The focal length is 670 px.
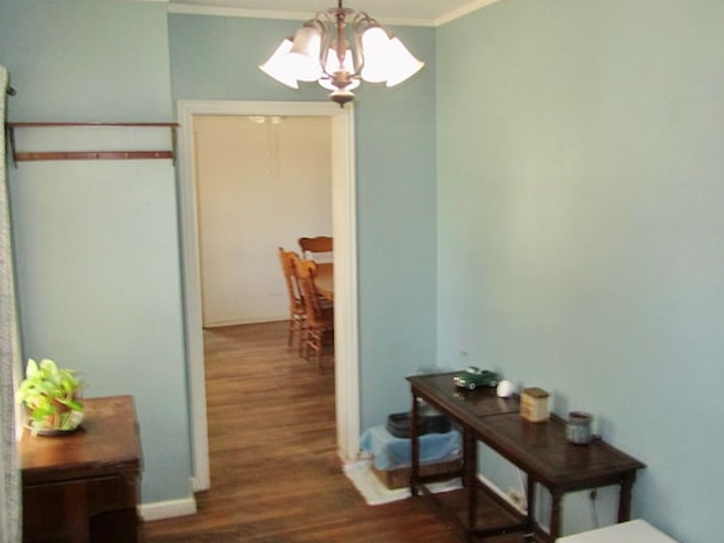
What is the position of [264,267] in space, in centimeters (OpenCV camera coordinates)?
(-115, -5, 796)

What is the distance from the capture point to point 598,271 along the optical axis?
9.14ft

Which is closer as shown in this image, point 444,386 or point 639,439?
point 639,439

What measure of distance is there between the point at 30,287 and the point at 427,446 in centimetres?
224

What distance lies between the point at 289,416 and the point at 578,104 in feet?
10.3

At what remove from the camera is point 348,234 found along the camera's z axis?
3.94 meters

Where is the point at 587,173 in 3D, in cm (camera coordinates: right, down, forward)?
(94, -41, 281)

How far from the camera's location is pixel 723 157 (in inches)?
86.0

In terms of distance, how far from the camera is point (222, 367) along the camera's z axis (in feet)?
20.4

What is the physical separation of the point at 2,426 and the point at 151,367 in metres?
1.16

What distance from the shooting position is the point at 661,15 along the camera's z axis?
2.38 metres

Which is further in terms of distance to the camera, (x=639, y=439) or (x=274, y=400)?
(x=274, y=400)

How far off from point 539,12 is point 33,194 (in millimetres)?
2477

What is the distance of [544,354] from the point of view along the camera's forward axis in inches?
125

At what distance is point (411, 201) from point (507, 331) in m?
1.03

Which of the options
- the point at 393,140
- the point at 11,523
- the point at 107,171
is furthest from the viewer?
the point at 393,140

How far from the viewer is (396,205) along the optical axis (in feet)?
13.1

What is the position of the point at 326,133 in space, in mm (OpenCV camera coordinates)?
(-424, -1647, 7995)

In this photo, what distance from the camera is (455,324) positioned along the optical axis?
399 cm

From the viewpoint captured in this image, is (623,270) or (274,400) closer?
(623,270)

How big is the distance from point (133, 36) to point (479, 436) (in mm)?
2471

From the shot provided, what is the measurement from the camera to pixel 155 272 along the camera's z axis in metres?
3.33

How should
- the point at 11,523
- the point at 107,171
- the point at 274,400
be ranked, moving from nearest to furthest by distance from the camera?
the point at 11,523
the point at 107,171
the point at 274,400
